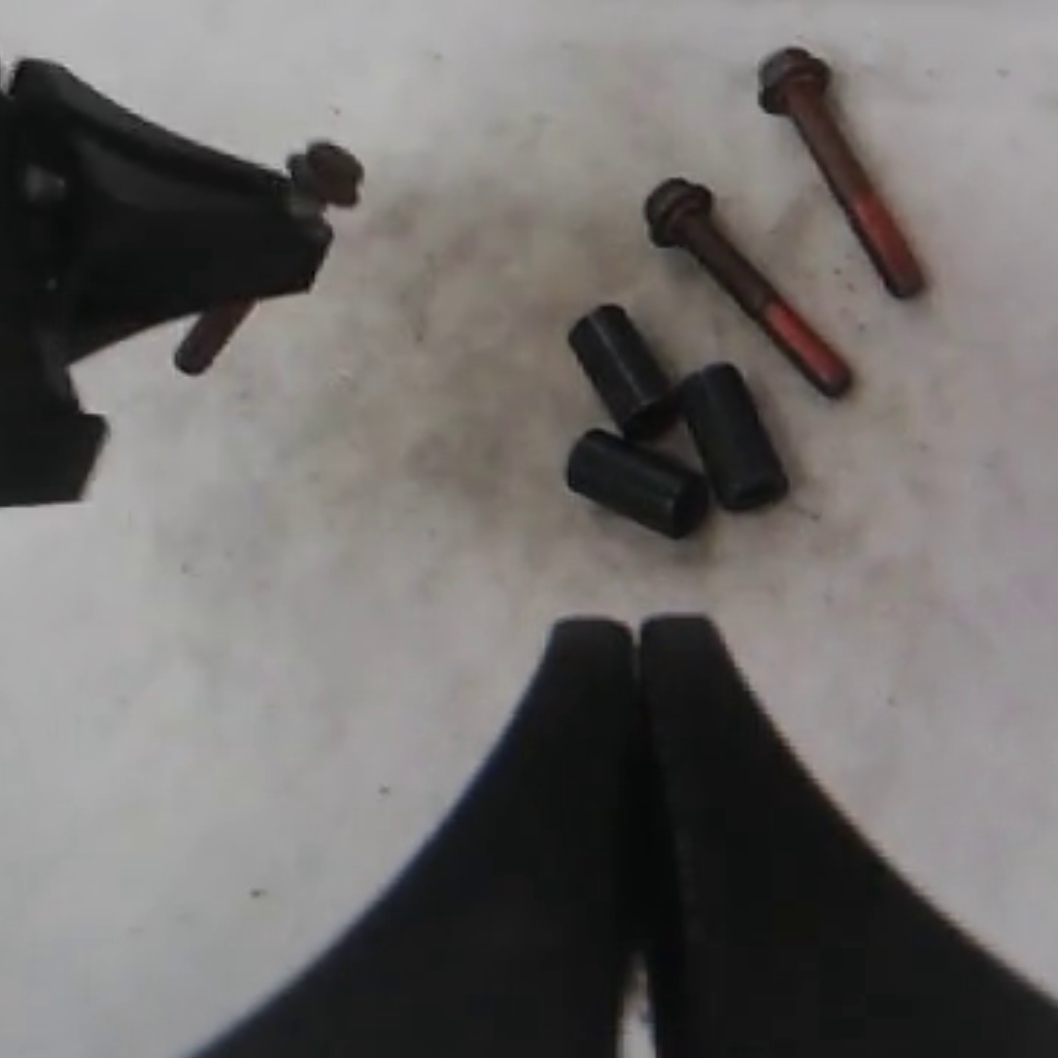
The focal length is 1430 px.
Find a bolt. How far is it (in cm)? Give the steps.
Pixel: (797, 83)
Opposite edges: (781, 54), (891, 292)
Size in the image = √((891 - 781)² + (292 - 54)²) = 262 px
True size ≈ 7.1 cm
Distance = focal length · true size / size in the image = 1430 · 7.1 / 262 = 38.8 cm
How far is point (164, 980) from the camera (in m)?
0.40
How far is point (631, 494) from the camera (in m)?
0.36
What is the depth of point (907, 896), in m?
0.08
